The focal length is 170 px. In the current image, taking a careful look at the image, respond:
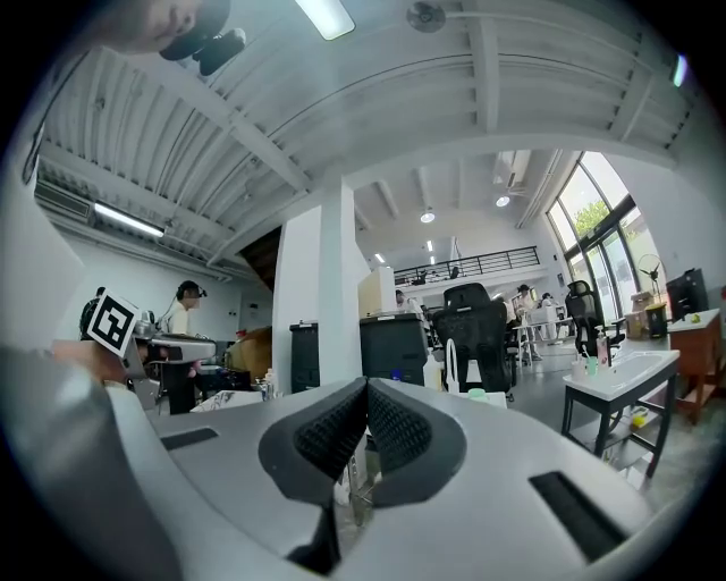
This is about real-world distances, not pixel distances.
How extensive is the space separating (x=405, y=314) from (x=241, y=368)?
187.5 cm

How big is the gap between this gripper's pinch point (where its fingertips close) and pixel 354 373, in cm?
116.7

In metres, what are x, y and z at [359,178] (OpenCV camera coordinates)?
(-0.083, -1.130, 1.523)

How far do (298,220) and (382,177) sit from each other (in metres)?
1.269

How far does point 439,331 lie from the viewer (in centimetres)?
123.6

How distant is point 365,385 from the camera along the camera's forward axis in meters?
0.098

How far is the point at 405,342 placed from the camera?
4.123 ft

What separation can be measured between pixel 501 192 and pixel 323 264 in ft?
22.989

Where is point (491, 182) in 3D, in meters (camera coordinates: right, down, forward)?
(4.153, -3.682, 4.399)

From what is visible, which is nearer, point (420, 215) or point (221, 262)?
point (221, 262)

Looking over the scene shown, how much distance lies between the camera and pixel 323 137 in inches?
50.51

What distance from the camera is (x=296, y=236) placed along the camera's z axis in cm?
209.1

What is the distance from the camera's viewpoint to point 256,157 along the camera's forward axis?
1305 mm

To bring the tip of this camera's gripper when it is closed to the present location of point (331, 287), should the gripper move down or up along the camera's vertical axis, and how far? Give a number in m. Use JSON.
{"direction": "up", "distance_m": 0.086}

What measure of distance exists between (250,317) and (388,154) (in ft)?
14.540

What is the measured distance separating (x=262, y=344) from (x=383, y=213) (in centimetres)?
605.3

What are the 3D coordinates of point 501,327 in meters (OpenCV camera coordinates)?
(0.888, 0.232, 0.951)

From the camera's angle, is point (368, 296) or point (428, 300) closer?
point (368, 296)

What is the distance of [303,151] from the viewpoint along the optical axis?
1.389m

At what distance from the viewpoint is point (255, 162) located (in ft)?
4.462

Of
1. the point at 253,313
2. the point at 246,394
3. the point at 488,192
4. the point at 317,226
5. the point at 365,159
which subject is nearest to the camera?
the point at 246,394

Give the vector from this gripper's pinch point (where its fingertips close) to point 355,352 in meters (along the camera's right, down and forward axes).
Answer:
(-0.078, 0.387, 1.107)

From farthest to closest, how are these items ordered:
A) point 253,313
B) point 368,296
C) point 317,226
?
point 253,313 > point 368,296 > point 317,226

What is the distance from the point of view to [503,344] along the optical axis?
955mm

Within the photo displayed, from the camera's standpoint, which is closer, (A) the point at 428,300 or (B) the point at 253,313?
(B) the point at 253,313

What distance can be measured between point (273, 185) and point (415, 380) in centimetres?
249.4

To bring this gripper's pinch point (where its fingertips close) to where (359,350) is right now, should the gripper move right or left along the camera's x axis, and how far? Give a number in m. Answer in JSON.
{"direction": "left", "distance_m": 0.056}
